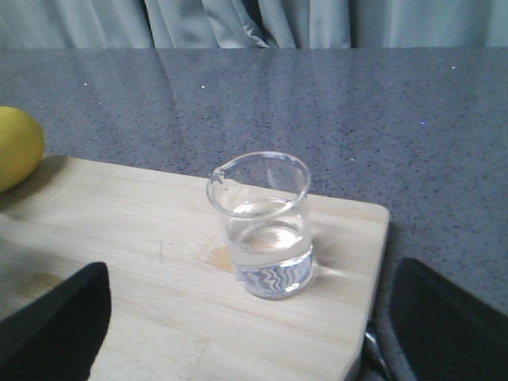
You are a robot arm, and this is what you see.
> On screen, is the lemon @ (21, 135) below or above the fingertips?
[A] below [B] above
B
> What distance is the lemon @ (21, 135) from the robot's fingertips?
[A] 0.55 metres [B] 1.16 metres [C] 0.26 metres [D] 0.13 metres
C
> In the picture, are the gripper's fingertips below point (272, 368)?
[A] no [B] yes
A
